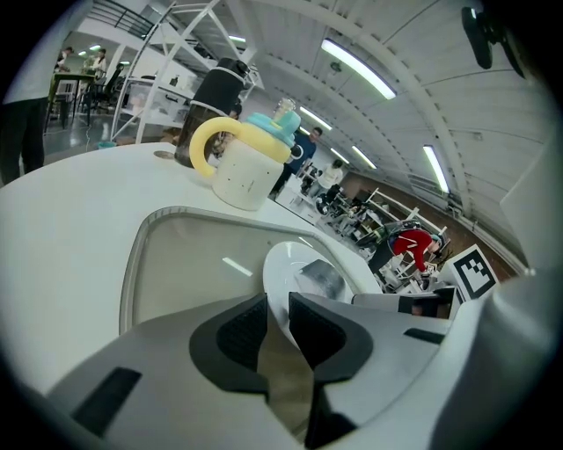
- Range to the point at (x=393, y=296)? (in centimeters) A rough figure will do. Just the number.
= 12
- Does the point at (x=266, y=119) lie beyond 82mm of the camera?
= Yes
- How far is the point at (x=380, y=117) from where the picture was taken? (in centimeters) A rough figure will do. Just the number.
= 200
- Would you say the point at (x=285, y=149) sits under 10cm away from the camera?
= No
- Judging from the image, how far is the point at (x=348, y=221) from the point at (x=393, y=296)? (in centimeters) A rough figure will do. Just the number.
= 382
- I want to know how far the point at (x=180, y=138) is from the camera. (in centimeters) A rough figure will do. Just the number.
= 22
